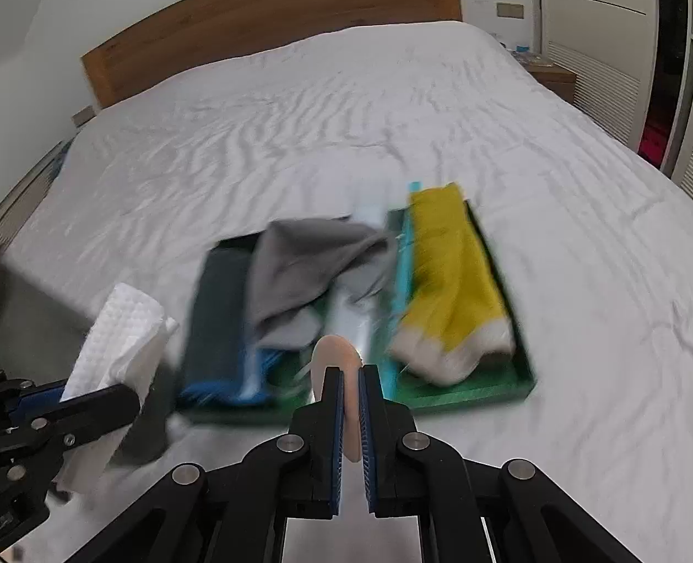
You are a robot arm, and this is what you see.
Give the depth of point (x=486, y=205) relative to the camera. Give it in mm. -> 374
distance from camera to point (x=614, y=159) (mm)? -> 391
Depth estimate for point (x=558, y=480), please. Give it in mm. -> 179
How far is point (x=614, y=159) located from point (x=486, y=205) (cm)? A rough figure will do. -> 28
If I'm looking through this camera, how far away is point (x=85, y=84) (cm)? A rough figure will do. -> 119
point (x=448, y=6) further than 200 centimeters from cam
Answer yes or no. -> no
